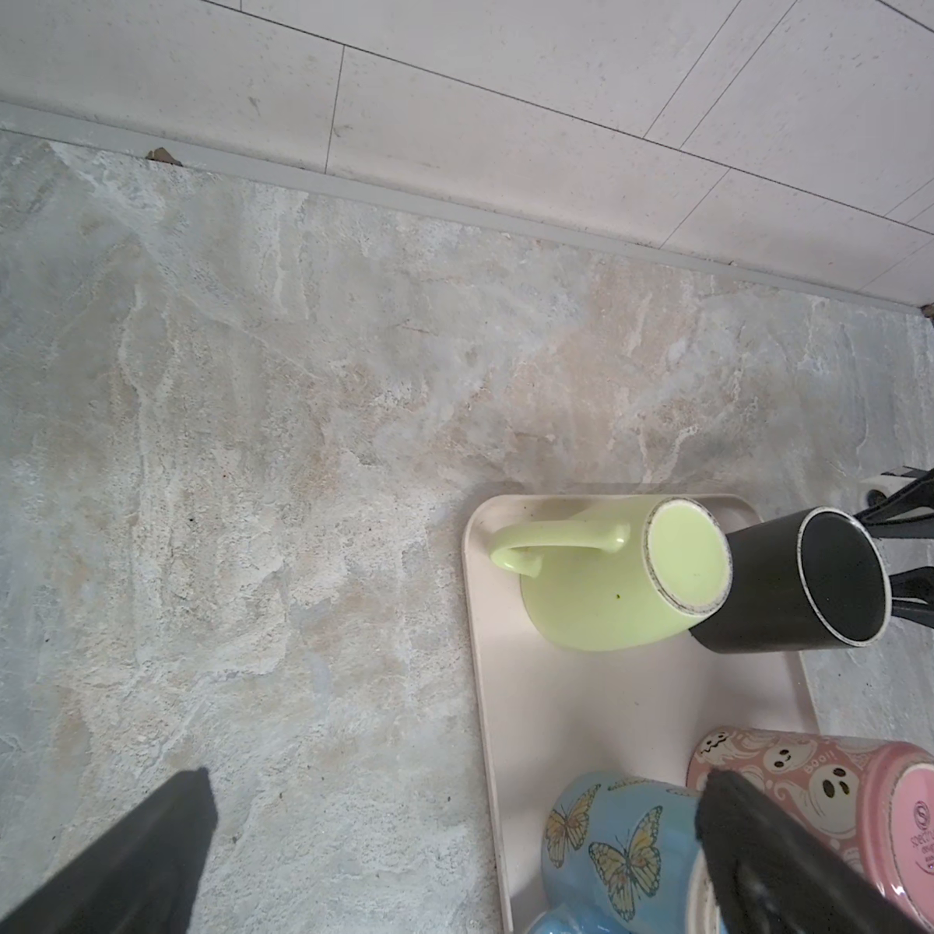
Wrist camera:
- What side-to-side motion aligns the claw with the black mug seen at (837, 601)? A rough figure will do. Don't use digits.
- Right two hundred thirty-nine millimetres.
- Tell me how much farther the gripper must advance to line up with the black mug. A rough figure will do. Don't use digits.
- Two hundred three millimetres.
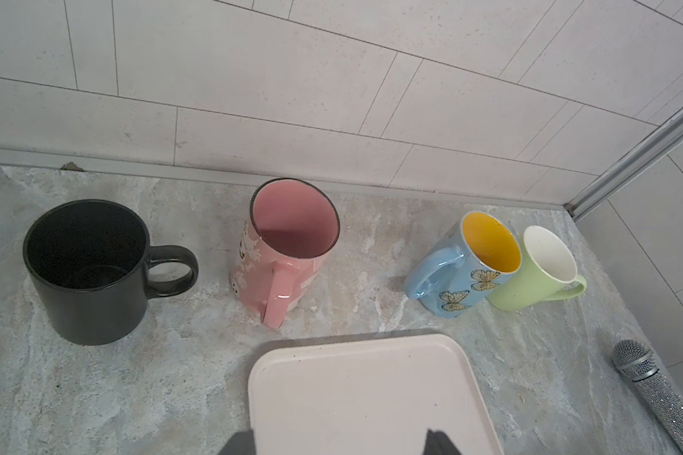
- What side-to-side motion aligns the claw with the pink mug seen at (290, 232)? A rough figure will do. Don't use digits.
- Left fifty-five millimetres.
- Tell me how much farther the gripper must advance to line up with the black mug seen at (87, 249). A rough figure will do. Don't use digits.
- Two hundred thirty-three millimetres.
